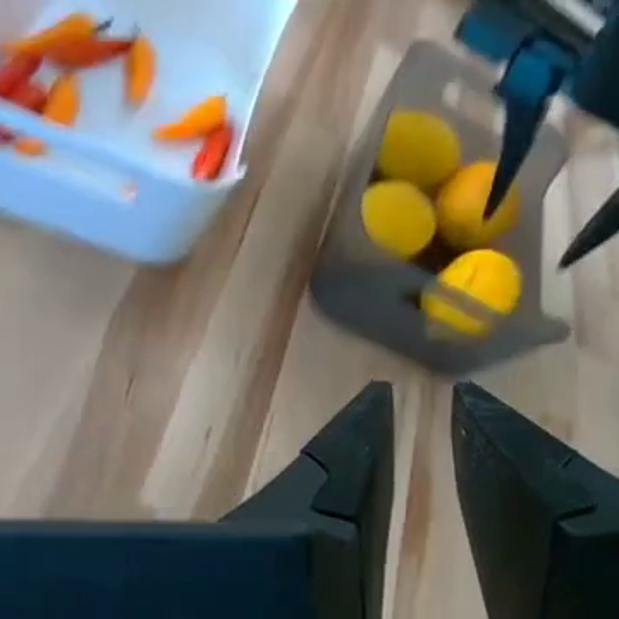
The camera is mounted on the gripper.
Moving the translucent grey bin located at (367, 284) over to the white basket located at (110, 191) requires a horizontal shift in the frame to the left.
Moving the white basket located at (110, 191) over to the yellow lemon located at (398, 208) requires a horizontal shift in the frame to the right.
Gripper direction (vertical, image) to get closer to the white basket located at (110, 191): up.
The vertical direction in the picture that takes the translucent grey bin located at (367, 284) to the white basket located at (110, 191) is up.
